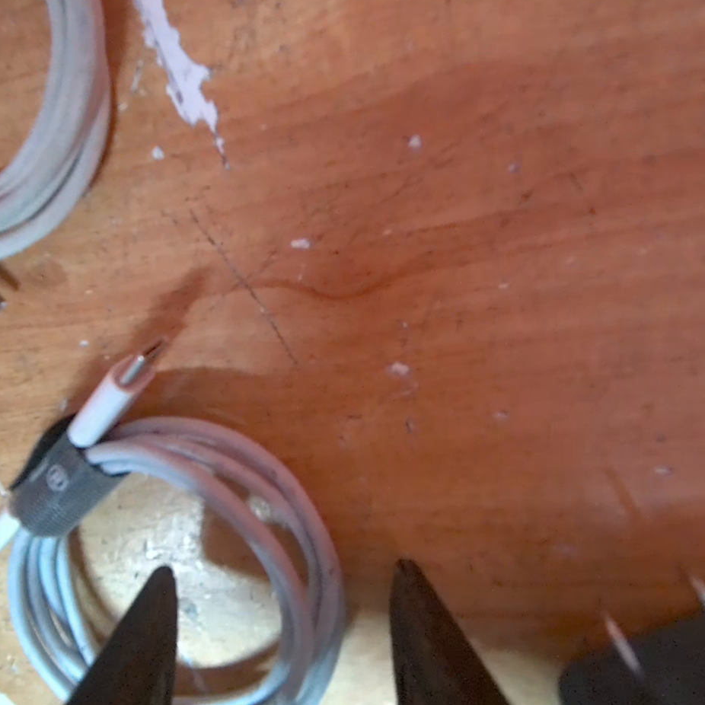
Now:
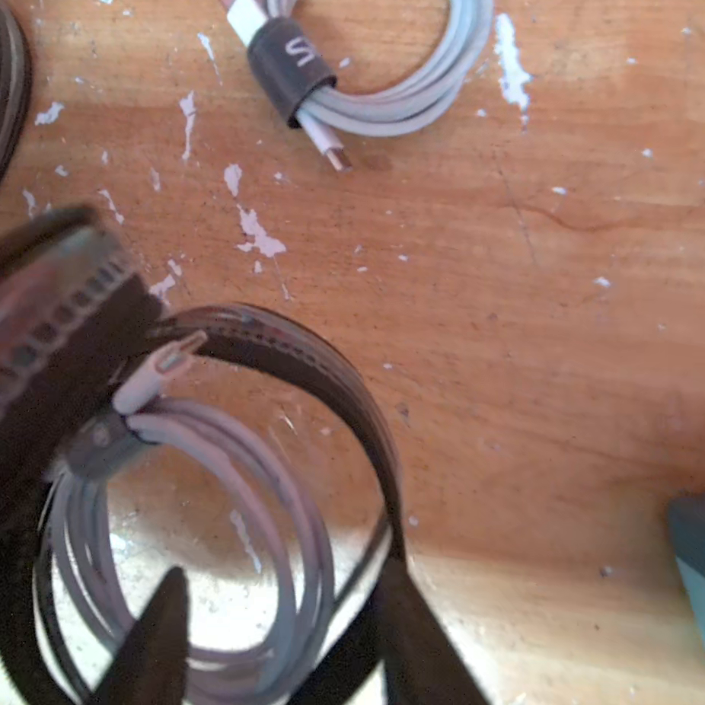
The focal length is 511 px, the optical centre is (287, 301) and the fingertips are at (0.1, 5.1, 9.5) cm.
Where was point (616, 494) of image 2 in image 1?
[493, 661]
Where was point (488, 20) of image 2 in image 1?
[91, 7]
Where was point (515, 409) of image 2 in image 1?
[326, 574]
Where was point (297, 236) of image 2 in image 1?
out of view
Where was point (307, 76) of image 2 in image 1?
out of view
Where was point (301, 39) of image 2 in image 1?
out of view
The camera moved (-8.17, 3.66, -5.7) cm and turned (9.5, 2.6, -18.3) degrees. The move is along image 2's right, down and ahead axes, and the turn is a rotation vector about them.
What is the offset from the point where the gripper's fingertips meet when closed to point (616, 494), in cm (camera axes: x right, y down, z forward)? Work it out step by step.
Match in image 1: (493, 661)
Lens distortion: small
Without the rotation = (493, 661) rotated by (-9.5, -2.6, 18.3) degrees = (342, 852)
Parallax in y = 852 − 494 = 358 px
Pixels from centre = 852 − 301 = 551 px
Depth = (focal length × move down − pixels from centre × move ahead) / parallax = (511 × 3.66 − 551 × (-5.7)) / 358 = (1870.26 − (-3140.7)) / 358 = 5010.96 / 358 = 14.0 cm
Right of the camera ≈ 9.0 cm
Down from the camera ≈ 5.0 cm
From the fingertips = (right, down, depth) − fingertips = (9.0, 5.0, 14.0) − (0.1, 5.1, 9.5) = (8.9, -0.1, 4.5) cm
Is that point where the fingertips would close? no
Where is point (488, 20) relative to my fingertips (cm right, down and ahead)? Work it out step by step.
Match in image 1: (91, 7)
Lens distortion: small
Without the rotation = (91, 7) rotated by (-9.5, -2.6, 18.3) degrees = (165, 61)
Parallax in x = 165 − 488 = -323 px
Pixels from centre = 165 − 287 = -122 px
Depth = (focal length × move right − pixels from centre × move ahead) / parallax = (511 × (-8.17) − (-122) × (-5.7)) / (-323) = (-4174.87 − 695.4) / (-323) = -4870.27 / (-323) = 15.1 cm
Right of the camera ≈ 5.9 cm
Down from the camera ≈ -7.8 cm
From the fingertips = (right, down, depth) − fingertips = (5.9, -7.8, 15.1) − (0.1, 5.1, 9.5) = (5.8, -12.9, 5.6) cm
Is that point where the fingertips would close? no
